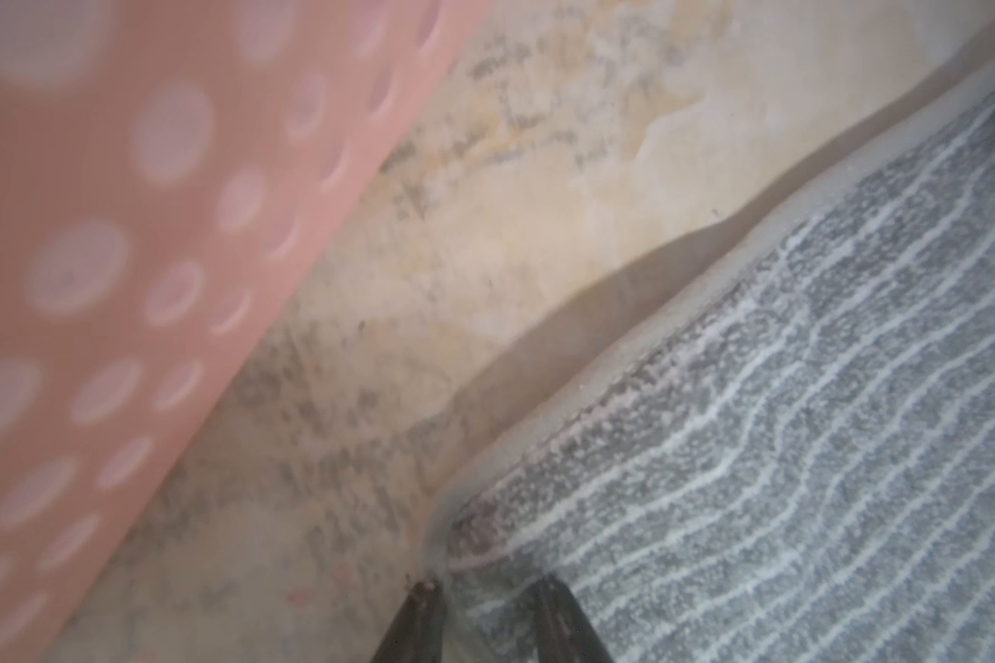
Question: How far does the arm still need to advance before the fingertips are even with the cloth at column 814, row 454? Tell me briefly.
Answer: Looks like 1.5 cm.

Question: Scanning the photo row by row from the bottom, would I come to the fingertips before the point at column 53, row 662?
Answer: No.

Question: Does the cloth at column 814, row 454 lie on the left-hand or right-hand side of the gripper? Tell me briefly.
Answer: Right, no doubt.

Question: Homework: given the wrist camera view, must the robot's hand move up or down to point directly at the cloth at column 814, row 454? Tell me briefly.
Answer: Up, toward the cloth at column 814, row 454.

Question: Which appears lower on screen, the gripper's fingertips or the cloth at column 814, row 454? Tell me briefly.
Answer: The gripper's fingertips are lower in the picture.

